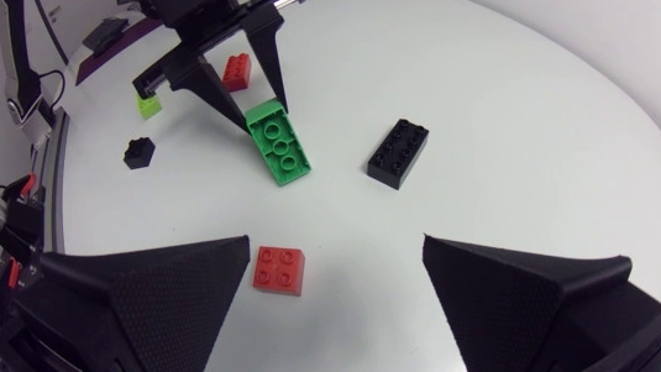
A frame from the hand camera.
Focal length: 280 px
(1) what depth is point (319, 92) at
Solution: 12.6 in.
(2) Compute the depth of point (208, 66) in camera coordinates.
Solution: 7.9 in.
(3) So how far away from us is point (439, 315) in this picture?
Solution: 6.9 in.
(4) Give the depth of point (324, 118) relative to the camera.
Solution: 11.5 in.
